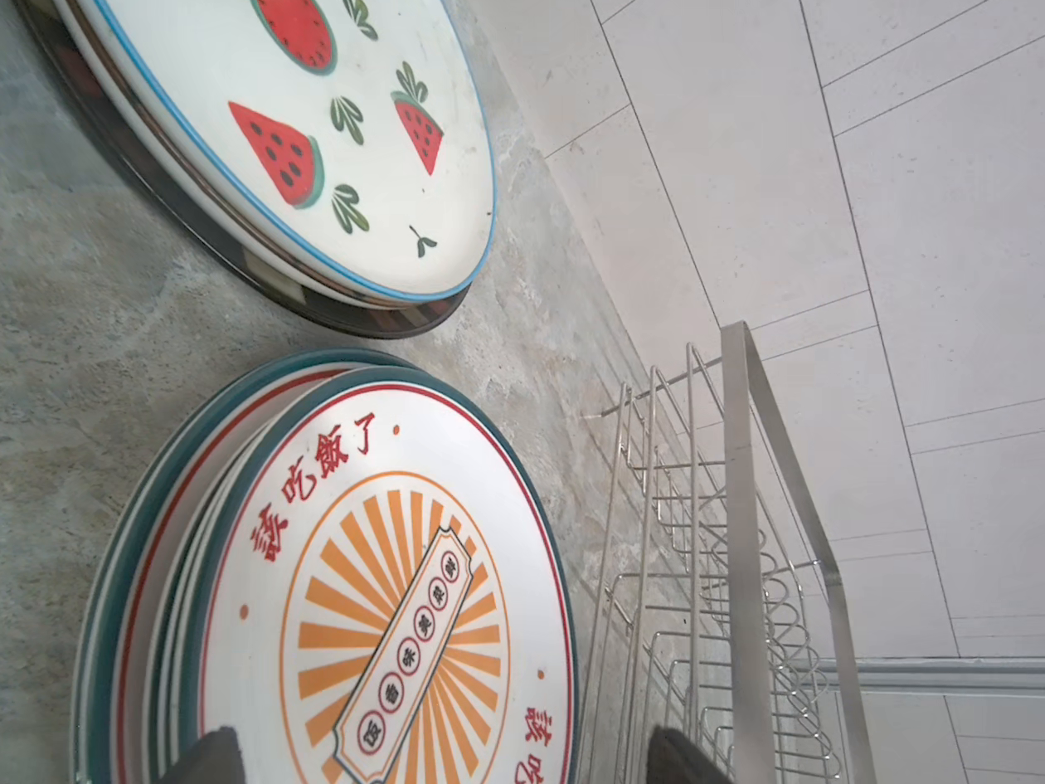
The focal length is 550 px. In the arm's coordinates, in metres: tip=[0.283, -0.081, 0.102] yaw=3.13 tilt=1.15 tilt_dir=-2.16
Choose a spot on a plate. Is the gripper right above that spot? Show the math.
Plate: pixel (273, 25)
Where the gripper would land: (162, 741)
Offset right in the image ≈ -0.021 m (measured in the arm's xy plane; from this camera angle, the point appears right of the landing spot)
Offset up in the image ≈ 0.214 m
Image right, in the arm's axes = (cos(yaw), sin(yaw)) = (cos(3.13), sin(3.13)) = (-1.000, 0.012)
Image up, in the arm's axes = (-sin(yaw), cos(yaw)) = (-0.012, -1.000)
Move = offset right * image right + offset up * image up = -0.021 * (-1.000, 0.012) + 0.214 * (-0.012, -1.000) = (0.018, -0.214) m
Goal = tip + move = (0.283, -0.081) + (0.018, -0.214) = (0.301, -0.295) m
Length of the move = sqrt(0.018^2 + (-0.214)^2) = 0.215 m
Lined up (within 0.02 m)? 0.215 >= 0.02, so no
